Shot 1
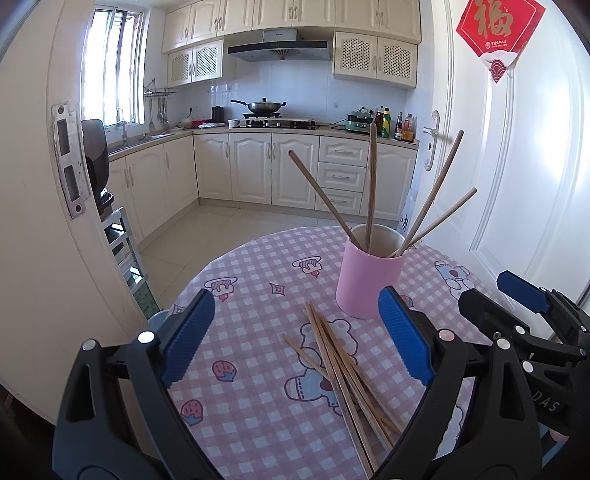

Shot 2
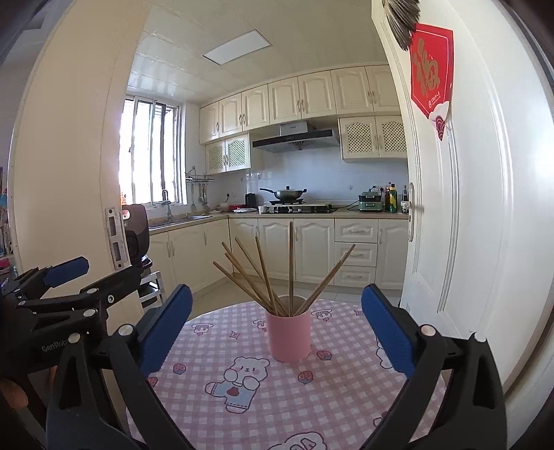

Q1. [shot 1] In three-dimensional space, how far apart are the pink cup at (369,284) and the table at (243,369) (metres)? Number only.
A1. 0.18

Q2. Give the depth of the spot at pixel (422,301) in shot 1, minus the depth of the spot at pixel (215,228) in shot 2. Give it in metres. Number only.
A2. -1.91

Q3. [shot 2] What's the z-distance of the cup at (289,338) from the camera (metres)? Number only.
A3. 0.32

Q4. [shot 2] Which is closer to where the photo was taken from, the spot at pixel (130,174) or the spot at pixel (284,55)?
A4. spot at pixel (284,55)

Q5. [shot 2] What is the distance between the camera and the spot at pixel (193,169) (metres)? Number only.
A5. 2.61

